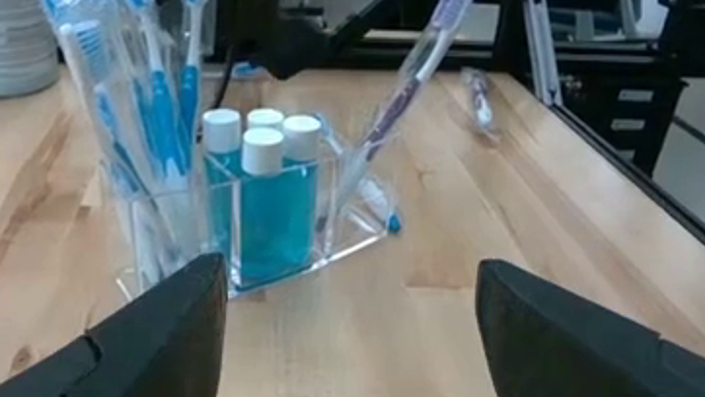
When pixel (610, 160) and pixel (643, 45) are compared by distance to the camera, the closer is pixel (610, 160).
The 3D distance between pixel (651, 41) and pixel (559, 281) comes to 0.627m.
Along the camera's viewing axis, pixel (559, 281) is 0.434m out.
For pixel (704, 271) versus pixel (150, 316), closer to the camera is pixel (150, 316).
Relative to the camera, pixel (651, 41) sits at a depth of 0.919m.
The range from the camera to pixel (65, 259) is 0.393m.
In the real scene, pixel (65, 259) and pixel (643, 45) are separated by 0.827m, point to point.
